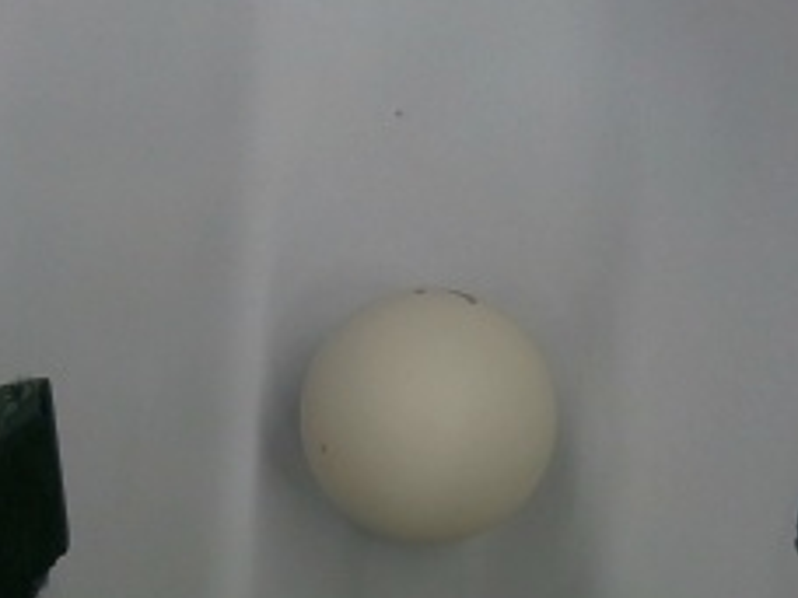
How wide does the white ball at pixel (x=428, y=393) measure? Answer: 0.038 m
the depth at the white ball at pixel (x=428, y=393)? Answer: 0.106 m
